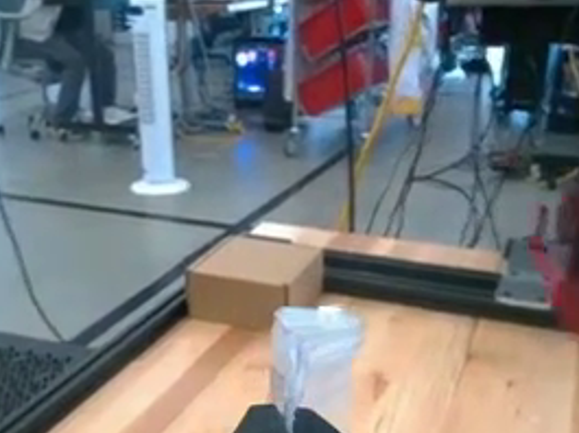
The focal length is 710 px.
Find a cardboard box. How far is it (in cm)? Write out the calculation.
Pixel: (258, 274)
Edges: (188, 274), (320, 293)
Apparent size = sqrt((320 - 188)^2 + (293 - 274)^2) = 133 px
Physical size ≈ 13.7 cm
Distance = focal length * physical size / apparent size = 710 * 13.7 / 133 = 73.1 cm
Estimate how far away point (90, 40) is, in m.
4.258
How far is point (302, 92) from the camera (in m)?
3.844
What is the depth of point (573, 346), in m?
0.637
